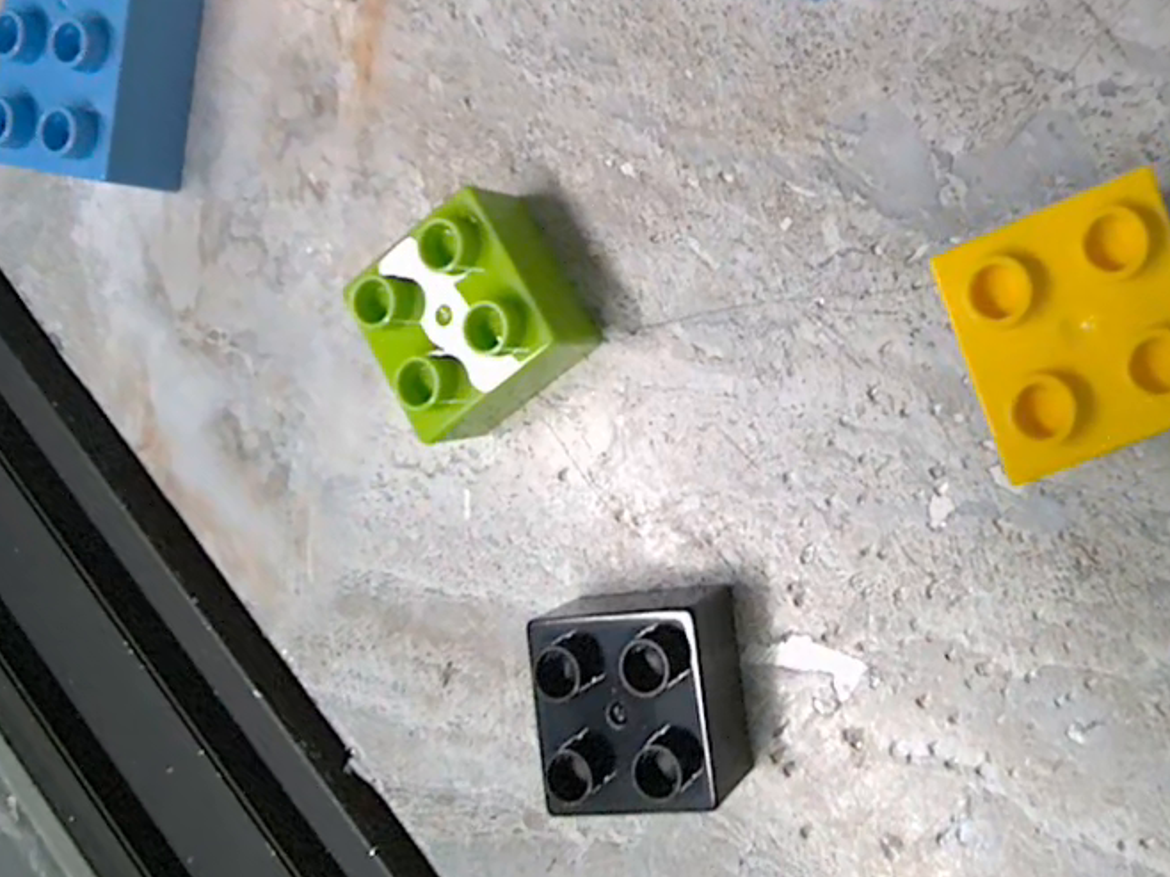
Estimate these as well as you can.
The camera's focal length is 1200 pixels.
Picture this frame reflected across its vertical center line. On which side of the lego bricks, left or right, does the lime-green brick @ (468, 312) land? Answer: Right
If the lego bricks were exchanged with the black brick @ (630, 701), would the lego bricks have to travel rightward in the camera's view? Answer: No
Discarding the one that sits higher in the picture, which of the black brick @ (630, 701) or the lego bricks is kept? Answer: The black brick
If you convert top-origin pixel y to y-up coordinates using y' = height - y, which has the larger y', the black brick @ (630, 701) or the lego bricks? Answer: The lego bricks
